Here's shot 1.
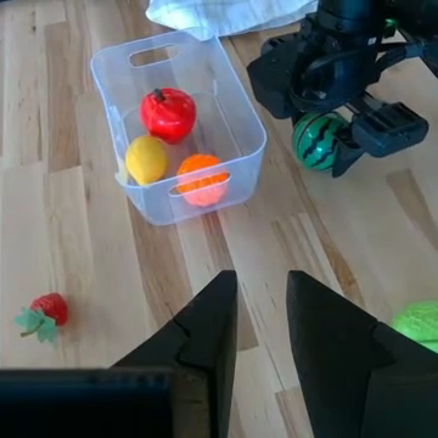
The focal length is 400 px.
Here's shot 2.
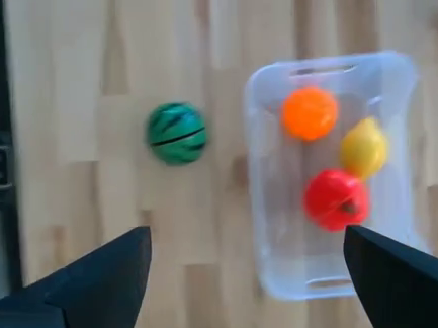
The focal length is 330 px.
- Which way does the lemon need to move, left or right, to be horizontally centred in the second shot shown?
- Left
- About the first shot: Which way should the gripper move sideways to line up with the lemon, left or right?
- Left
